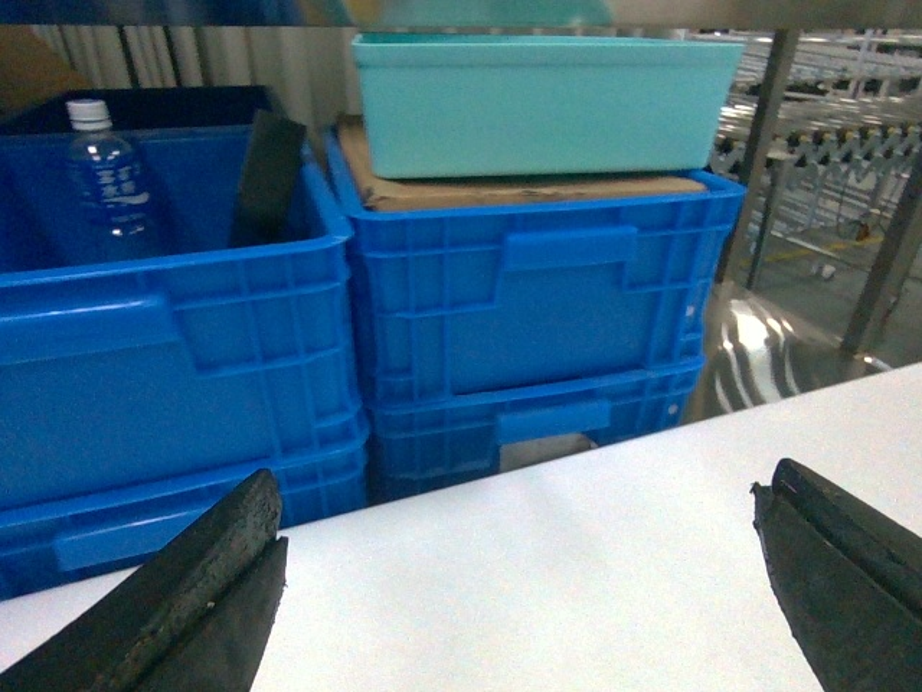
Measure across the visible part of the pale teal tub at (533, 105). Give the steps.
True span: about 29.3 cm
Opposite edges: (363, 105), (722, 105)
Span in pixels = 722 - 363 = 359 px
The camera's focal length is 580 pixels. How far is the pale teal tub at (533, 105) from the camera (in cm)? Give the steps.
Depth = focal length * true span / span in pixels = 580 * 29.3 / 359 = 47.3 cm
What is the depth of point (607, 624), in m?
0.35
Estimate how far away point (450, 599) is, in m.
0.37
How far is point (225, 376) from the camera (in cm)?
35.8
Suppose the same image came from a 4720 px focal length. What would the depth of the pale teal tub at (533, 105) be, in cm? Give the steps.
Depth = focal length * true span / span in pixels = 4720 * 29.3 / 359 = 385.2 cm
